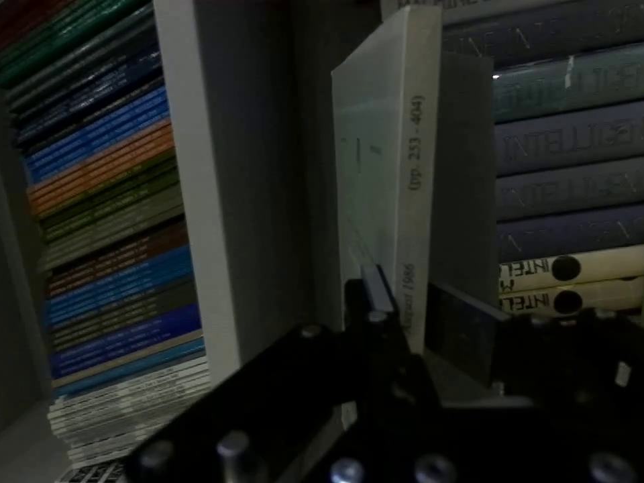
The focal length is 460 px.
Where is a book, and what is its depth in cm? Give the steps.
Pixel: (618, 131)
Edges: (578, 112), (586, 162)
Size in pixels = √((586 − 578)² + (162 − 112)²) = 51 px
Actual size ≈ 4.1 cm
Depth = focal length × actual size / size in pixels = 460 × 4.1 / 51 = 37.0 cm
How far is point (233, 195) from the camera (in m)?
0.303
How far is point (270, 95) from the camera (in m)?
0.422
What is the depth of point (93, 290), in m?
0.462
